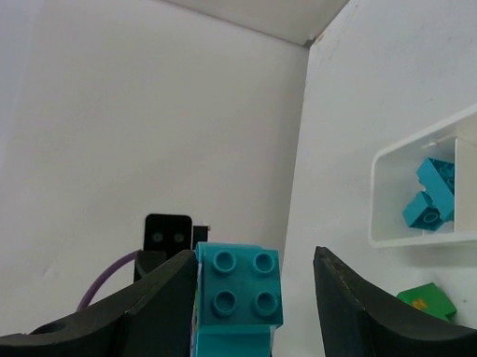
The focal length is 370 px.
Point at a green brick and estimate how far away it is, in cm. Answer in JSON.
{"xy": [427, 301], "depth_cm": 31.7}
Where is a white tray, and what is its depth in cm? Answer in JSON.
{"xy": [471, 234], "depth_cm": 24.6}
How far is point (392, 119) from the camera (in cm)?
46.2
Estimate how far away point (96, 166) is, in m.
0.712
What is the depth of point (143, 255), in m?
0.281
